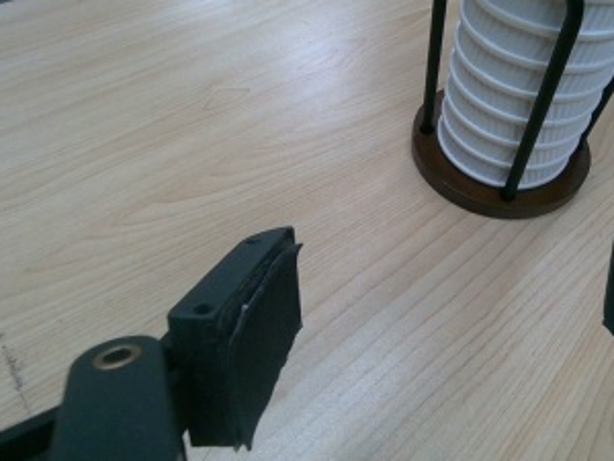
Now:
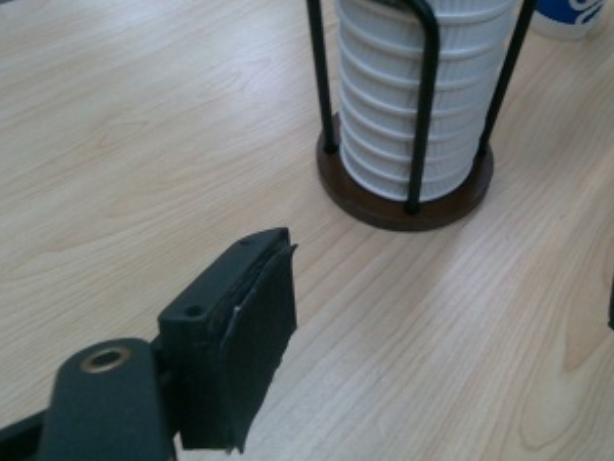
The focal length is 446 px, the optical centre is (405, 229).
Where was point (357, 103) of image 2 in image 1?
[471, 81]
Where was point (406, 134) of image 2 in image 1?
[519, 117]
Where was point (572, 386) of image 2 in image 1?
out of view
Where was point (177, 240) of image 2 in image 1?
[275, 203]
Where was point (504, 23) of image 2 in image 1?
out of view
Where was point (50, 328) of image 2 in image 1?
[159, 273]
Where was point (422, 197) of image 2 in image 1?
[521, 185]
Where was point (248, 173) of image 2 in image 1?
[344, 146]
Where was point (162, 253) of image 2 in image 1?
[262, 214]
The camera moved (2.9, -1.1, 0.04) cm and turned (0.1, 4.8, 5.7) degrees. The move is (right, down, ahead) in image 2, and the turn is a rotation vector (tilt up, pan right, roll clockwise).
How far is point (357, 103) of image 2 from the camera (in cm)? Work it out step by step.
Same point in image 1: (471, 81)
Lens distortion: small
Without the rotation = (471, 81) rotated by (-0.1, -4.8, -5.7) degrees = (418, 79)
Disparity in x = 418 - 357 = 61 px
Pixels from centre = 418 - 405 = 13 px
Depth = (focal length * move right - pixels from centre * move ahead) / disparity = (446 * 2.9 - 13 * 0.04) / 61 = (1293.4 - 0.52) / 61 = 1292.88 / 61 = 21.2 cm
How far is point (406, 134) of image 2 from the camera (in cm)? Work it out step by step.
Same point in image 1: (519, 117)
Lens distortion: small
Without the rotation = (519, 117) rotated by (-0.1, -4.8, -5.7) degrees = (469, 111)
Disparity in x = 469 - 406 = 63 px
Pixels from centre = 469 - 405 = 64 px
Depth = (focal length * move right - pixels from centre * move ahead) / disparity = (446 * 2.9 - 64 * 0.04) / 63 = (1293.4 - 2.56) / 63 = 1290.84 / 63 = 20.5 cm
